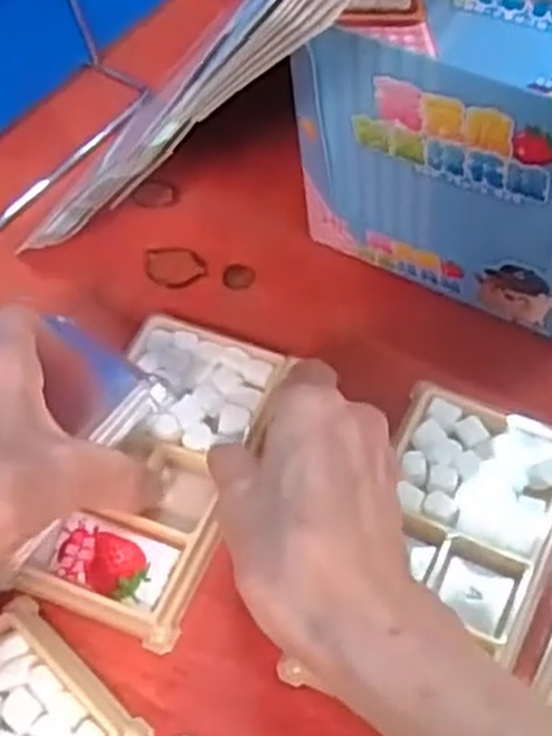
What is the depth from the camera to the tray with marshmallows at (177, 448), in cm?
36.6
